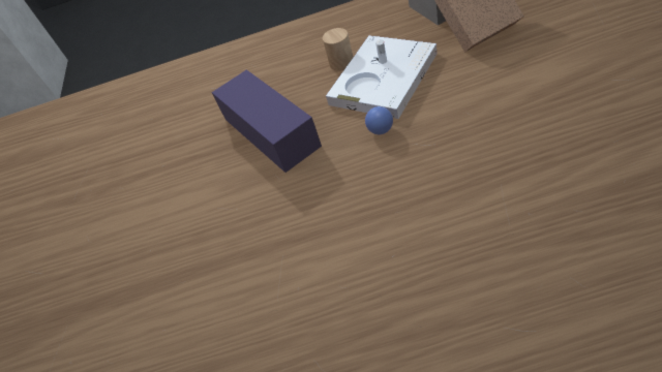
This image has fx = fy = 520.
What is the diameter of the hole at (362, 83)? 0.041 m
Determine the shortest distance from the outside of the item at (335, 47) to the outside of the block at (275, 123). 0.091 m
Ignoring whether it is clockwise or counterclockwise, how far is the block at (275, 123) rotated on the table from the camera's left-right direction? 51°
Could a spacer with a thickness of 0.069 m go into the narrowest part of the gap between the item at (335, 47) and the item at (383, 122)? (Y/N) Y
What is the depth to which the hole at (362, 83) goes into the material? 0.007 m
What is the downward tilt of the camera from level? 48°
